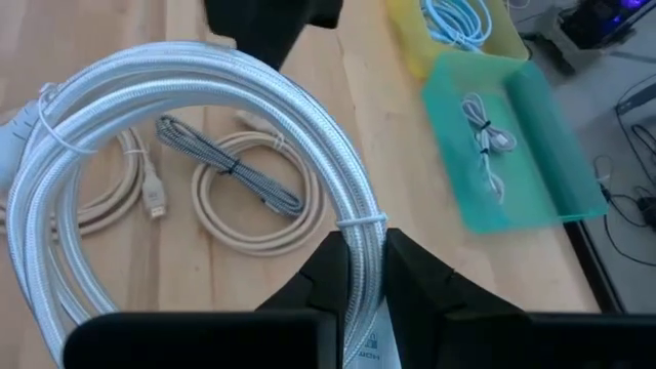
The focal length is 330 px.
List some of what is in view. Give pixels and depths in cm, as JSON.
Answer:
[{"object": "coil", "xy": [195, 144], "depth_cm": 33.1}]

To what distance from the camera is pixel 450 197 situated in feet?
1.451

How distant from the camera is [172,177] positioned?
339mm

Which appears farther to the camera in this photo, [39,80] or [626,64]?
[626,64]

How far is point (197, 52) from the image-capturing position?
0.325 feet

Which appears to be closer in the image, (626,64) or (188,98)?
(188,98)

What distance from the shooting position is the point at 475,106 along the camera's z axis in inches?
19.89

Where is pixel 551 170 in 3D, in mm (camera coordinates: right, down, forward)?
(333, -25, 495)

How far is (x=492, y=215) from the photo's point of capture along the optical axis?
1.261ft

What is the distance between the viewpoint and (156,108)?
0.105 meters

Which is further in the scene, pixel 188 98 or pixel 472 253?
pixel 472 253

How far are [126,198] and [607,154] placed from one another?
2.668 m

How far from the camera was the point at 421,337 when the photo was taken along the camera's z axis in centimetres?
6.9

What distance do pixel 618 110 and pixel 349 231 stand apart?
3123 millimetres

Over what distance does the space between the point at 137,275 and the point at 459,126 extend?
39.5 centimetres

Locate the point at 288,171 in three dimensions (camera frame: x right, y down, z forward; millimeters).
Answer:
(-47, -18, 384)

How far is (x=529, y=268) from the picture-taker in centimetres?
43.5

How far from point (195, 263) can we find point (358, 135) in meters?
0.249
